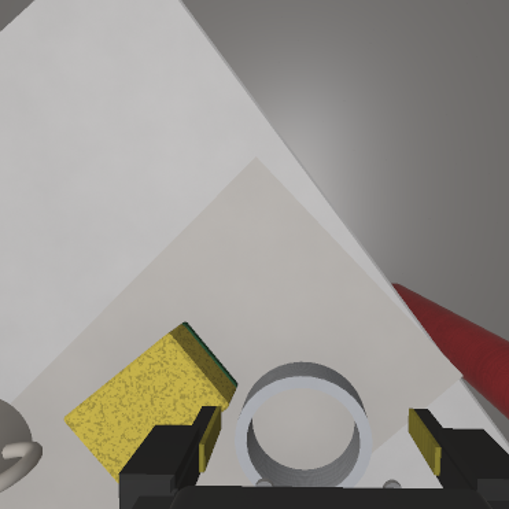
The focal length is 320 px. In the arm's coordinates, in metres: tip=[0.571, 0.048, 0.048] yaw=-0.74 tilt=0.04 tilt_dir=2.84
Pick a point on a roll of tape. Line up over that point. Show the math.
Roll of tape: pixel (290, 476)
Where the gripper would land: (311, 344)
Gap right in the picture ≈ -0.014 m
Gap up in the picture ≈ -0.096 m
Picture right, in the arm's axes = (cos(yaw), sin(yaw)) = (cos(-0.74), sin(-0.74)) = (0.738, -0.674)
Picture up, in the arm's axes = (-sin(yaw), cos(yaw)) = (0.674, 0.738)
Move = gap right * picture right + gap up * picture up = -0.014 * (0.738, -0.674) + (-0.096) * (0.674, 0.738) = (-0.075, -0.061) m
Goal = tip + move = (0.571, 0.048) + (-0.075, -0.061) = (0.496, -0.013) m
Distance to move = sqrt((-0.075)^2 + (-0.061)^2) = 0.097 m
Lined up to begin with (within 0.02 m)? 0.097 >= 0.02, so no
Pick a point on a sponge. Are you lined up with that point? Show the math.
Sponge: pixel (151, 397)
Where the gripper would land: (311, 344)
Gap right in the picture ≈ -0.103 m
Gap up in the picture ≈ -0.028 m
Picture right, in the arm's axes = (cos(yaw), sin(yaw)) = (cos(-0.74), sin(-0.74)) = (0.738, -0.674)
Picture up, in the arm's axes = (-sin(yaw), cos(yaw)) = (0.674, 0.738)
Move = gap right * picture right + gap up * picture up = -0.103 * (0.738, -0.674) + (-0.028) * (0.674, 0.738) = (-0.095, 0.049) m
Goal = tip + move = (0.571, 0.048) + (-0.095, 0.049) = (0.476, 0.097) m
Distance to move = sqrt((-0.095)^2 + 0.049^2) = 0.107 m
Lined up (within 0.02 m)? 0.107 >= 0.02, so no
